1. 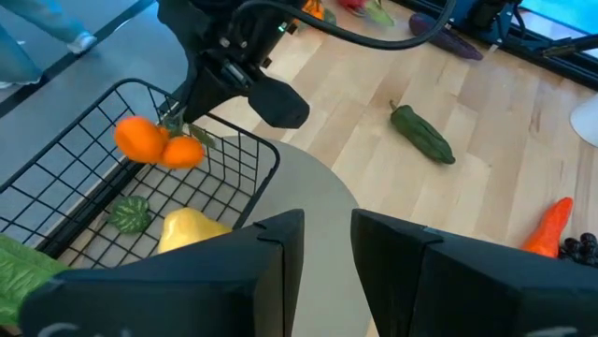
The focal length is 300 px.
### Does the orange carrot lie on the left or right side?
right

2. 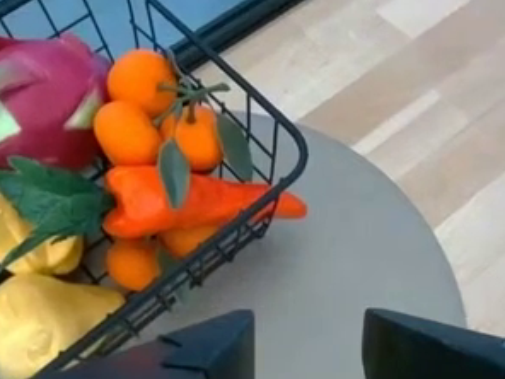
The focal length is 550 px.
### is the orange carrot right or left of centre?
left

